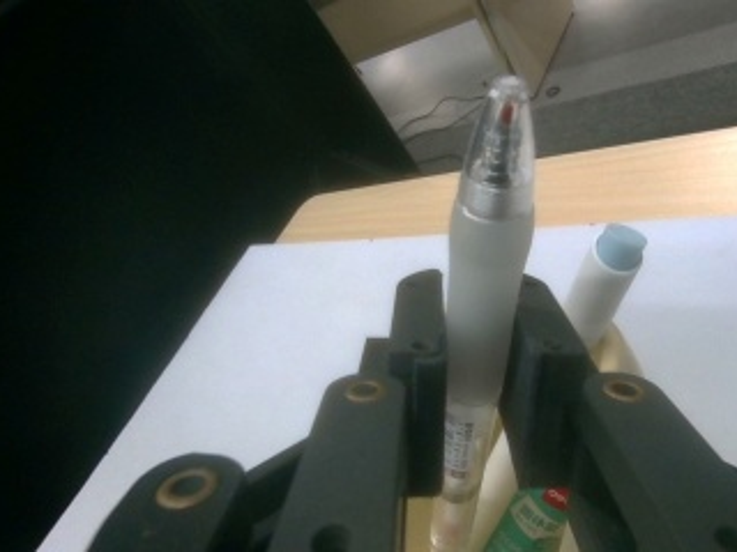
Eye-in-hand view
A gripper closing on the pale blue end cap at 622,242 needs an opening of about 11 millimeters.
